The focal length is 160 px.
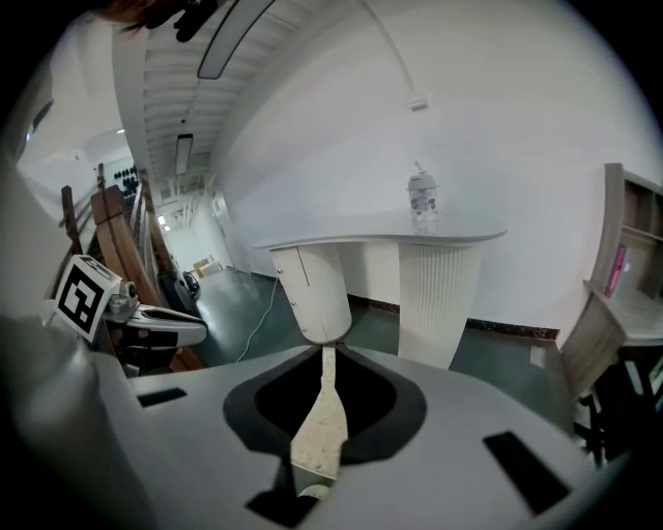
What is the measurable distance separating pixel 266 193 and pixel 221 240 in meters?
2.44

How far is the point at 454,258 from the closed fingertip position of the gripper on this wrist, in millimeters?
424

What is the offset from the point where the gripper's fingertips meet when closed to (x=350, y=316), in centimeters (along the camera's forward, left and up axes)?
(100.2, -14.9, -31.5)

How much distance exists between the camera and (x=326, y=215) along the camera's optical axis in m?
1.16

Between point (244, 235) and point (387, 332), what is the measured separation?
2.29 meters

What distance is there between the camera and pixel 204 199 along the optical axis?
3.03 meters

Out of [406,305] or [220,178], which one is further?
[220,178]

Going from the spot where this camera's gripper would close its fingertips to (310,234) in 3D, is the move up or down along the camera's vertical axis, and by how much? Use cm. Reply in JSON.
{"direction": "up", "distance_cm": 18.7}

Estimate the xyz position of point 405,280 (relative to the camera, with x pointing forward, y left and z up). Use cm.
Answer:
(53.1, -26.8, -5.0)

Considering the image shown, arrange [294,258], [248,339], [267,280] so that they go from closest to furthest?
[294,258] < [248,339] < [267,280]

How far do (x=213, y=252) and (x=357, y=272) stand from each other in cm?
465.3

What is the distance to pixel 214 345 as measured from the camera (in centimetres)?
113.1

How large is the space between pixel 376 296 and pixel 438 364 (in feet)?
2.25

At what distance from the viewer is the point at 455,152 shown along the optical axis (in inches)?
20.64

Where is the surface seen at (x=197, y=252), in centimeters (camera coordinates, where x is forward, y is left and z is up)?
(408.6, 427.2, 44.9)

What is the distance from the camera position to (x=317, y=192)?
3.656ft

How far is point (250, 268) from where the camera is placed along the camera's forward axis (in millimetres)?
2610

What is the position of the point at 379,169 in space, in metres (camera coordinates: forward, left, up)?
(0.790, -0.277, 0.555)

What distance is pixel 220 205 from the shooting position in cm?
245.9

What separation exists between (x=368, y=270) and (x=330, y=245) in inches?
17.04

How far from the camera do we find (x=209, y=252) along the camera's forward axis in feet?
13.95

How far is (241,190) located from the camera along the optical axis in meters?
1.79

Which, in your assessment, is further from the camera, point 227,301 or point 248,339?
point 227,301

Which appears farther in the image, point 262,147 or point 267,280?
point 267,280

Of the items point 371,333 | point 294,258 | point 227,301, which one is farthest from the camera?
point 227,301

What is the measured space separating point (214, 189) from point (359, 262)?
120.83 inches

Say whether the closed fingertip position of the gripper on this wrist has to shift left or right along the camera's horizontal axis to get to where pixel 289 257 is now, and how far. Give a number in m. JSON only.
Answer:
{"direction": "left", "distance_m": 0.202}
